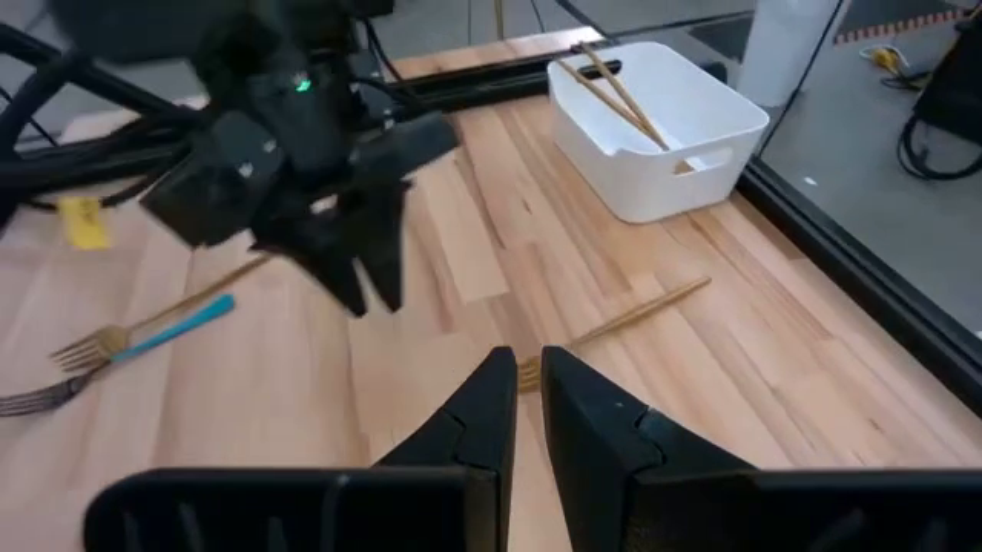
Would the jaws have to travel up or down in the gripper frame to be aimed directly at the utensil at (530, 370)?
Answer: Down
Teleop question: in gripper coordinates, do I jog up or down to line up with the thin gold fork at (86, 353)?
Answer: Down
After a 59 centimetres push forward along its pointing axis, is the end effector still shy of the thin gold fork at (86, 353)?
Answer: No
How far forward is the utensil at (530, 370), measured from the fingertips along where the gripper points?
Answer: Approx. 21.0 centimetres
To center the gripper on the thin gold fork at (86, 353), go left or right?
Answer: Left
